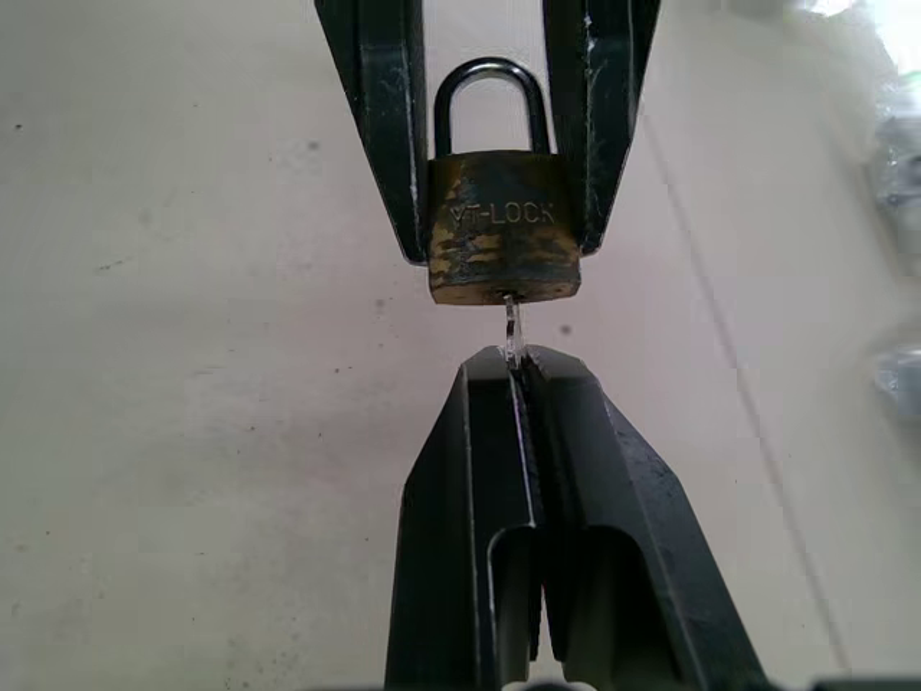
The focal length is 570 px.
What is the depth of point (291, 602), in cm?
14.6
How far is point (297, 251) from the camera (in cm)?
19.0
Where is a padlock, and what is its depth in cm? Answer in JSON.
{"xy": [500, 216], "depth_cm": 9.2}
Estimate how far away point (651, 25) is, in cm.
8.3
